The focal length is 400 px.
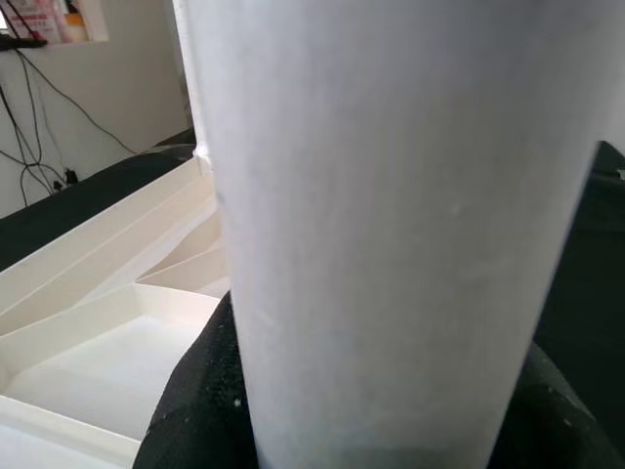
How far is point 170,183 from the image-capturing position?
17.89 inches

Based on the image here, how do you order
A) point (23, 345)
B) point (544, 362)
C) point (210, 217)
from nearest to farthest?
point (544, 362)
point (23, 345)
point (210, 217)

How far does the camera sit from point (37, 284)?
310 mm

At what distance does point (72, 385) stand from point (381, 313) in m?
0.262

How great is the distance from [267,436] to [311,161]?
0.043m

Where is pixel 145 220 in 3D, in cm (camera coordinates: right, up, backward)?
(-16.1, 1.0, -37.9)

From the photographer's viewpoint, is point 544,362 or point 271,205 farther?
point 544,362

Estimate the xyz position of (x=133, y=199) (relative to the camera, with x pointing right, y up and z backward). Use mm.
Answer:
(-192, 34, -423)

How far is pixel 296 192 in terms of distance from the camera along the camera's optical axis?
0.045 m

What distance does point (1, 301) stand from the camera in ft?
0.967

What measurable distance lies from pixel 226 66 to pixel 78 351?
28.4cm

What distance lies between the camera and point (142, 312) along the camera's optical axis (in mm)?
284

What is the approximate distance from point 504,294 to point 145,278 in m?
0.297

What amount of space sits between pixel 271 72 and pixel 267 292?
28 millimetres

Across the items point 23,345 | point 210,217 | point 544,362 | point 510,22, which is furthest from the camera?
point 210,217

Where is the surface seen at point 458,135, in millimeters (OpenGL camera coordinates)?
(15, 10, -41)

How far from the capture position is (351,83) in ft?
0.130

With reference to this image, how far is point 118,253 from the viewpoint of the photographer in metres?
0.337

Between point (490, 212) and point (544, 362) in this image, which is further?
point (544, 362)

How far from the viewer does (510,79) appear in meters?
0.039

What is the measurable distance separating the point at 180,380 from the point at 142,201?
39.6cm

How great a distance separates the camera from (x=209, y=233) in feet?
1.210

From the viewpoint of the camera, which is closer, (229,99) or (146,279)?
(229,99)
